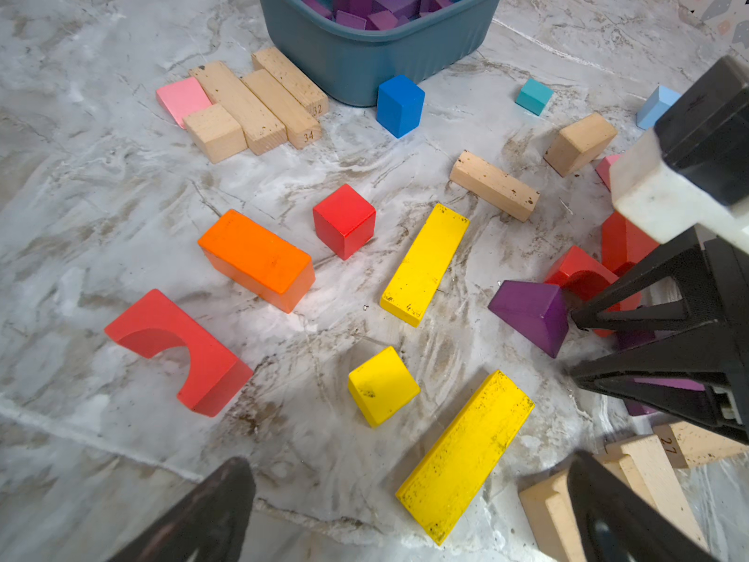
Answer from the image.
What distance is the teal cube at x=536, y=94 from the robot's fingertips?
34.9 cm
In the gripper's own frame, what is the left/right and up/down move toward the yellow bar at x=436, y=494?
1.3 cm to the right, 6.8 cm down
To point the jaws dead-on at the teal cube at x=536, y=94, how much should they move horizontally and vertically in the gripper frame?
12.7 cm to the right, 10.9 cm up
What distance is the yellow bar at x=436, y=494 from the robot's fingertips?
7.8 cm
